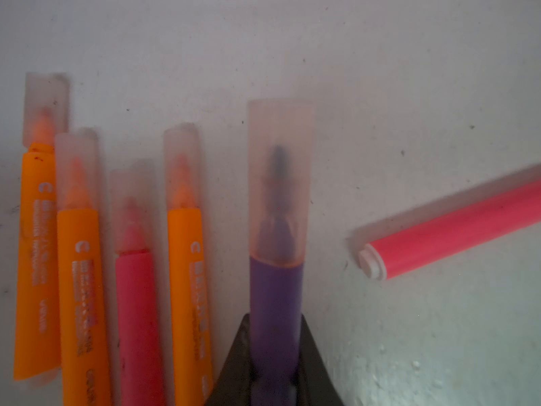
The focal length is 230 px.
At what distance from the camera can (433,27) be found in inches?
4.60

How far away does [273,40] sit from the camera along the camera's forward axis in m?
0.12

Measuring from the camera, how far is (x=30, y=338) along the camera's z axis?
3.80 inches

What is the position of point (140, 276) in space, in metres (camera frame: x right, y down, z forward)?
(-0.057, 0.030, 0.100)

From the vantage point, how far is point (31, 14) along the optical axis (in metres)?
0.14

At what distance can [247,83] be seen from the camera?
120 mm

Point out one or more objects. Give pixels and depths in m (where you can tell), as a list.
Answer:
- translucent pen cap (279, 168)
- uncapped pink pen (477, 225): 0.091 m
- purple pen (275, 288)

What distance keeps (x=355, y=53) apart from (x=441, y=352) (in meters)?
0.14

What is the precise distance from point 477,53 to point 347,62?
0.212 feet

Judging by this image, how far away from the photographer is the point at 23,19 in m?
0.14

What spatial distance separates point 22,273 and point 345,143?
15.7 centimetres

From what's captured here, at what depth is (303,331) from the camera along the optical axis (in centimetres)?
7.4

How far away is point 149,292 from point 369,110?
0.13m

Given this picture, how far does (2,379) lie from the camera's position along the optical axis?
0.354 feet

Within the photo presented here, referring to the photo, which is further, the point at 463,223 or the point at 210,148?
the point at 210,148

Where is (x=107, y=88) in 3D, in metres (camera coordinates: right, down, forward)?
(-0.090, -0.059, 0.124)
